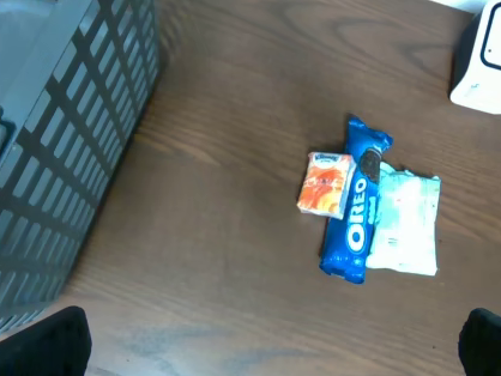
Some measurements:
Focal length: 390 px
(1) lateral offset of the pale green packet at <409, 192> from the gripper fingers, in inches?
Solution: 6.3 inches to the right
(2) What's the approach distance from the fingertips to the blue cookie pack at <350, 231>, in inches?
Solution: 11.9 inches
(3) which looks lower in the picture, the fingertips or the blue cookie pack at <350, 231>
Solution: the fingertips
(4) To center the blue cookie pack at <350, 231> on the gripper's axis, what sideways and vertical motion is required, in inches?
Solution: 3.5 inches to the right; 6.3 inches down
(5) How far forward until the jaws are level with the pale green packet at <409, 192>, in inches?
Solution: 13.3 inches
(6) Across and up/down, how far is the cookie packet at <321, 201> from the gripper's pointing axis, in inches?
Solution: 2.2 inches to the right; 5.2 inches down
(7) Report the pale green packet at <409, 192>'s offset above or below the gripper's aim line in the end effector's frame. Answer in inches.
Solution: 5.0 inches down
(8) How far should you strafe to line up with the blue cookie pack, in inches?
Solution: 3.5 inches to the right
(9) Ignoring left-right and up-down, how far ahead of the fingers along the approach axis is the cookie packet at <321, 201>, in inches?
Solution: 12.6 inches
